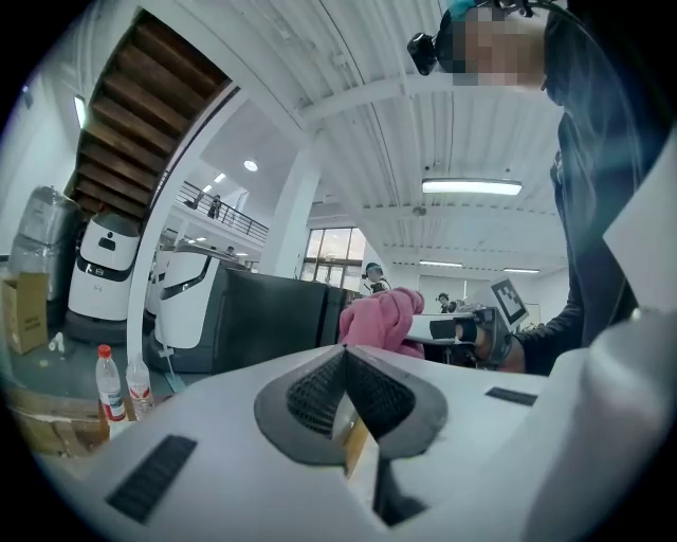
(1) Estimate the depth separation of the point at x=421, y=192 relative to the point at x=327, y=132.
Options: 1.1 m | 0.6 m
Solution: 0.6 m
(2) How far away from the viewer does the point at x=224, y=308 sit?
Options: 0.4 m | 0.6 m | 0.8 m | 1.2 m
Solution: 0.4 m
(3) Please determine whether the point at x=423, y=229 is closer to the camera than the cloth at x=380, y=323.
Options: No | Yes
Solution: No
(4) Could you figure out which of the point at x=242, y=315 and the point at x=377, y=144 is farther away?
Options: the point at x=377, y=144 | the point at x=242, y=315
Solution: the point at x=377, y=144
(5) Would the point at x=287, y=137 be more than 0.5 m from the camera in this shot?
Options: Yes | No
Solution: Yes
